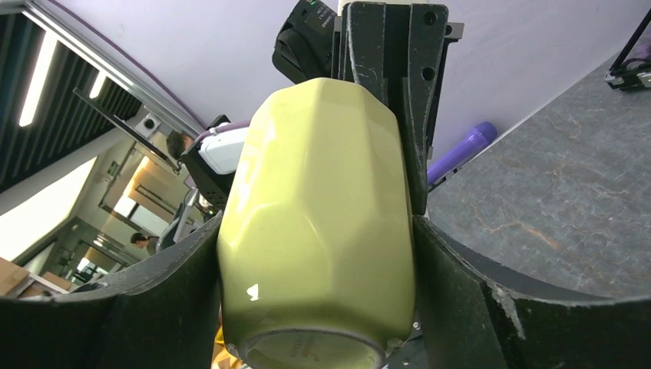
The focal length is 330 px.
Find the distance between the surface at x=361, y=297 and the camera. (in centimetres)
9.5 cm
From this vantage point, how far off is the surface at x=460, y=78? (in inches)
26.3 in
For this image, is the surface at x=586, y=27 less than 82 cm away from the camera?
Yes
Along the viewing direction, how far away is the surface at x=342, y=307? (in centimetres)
9.2 cm
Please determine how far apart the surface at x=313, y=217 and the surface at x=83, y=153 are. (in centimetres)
473.8 cm
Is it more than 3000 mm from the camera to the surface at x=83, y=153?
Yes
